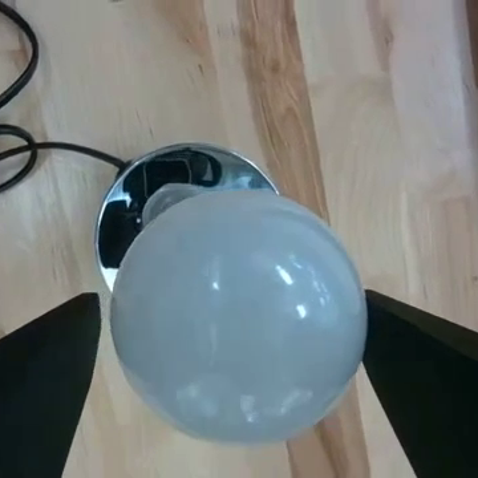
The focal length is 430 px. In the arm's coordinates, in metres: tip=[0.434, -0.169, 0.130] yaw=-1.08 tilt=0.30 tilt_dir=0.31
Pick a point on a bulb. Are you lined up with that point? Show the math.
Bulb: at (238, 320)
Spot straight below the gripper: (237, 310)
Gap right in the image: about -0.003 m
Gap up in the image: about 0.004 m
Image right, in the arm's axes = (cos(yaw), sin(yaw)) = (cos(-1.08), sin(-1.08)) = (0.471, -0.882)
Image up, in the arm's axes = (-sin(yaw), cos(yaw)) = (0.882, 0.471)
Move = gap right * image right + gap up * image up = -0.003 * (0.471, -0.882) + 0.004 * (0.882, 0.471) = (0.002, 0.005) m
Target = tip + move = (0.434, -0.169) + (0.002, 0.005) = (0.436, -0.164) m
Distance to move = sqrt(0.002^2 + 0.005^2) = 0.005 m
Lined up (within 0.02 m)? 0.005 < 0.02, so yes
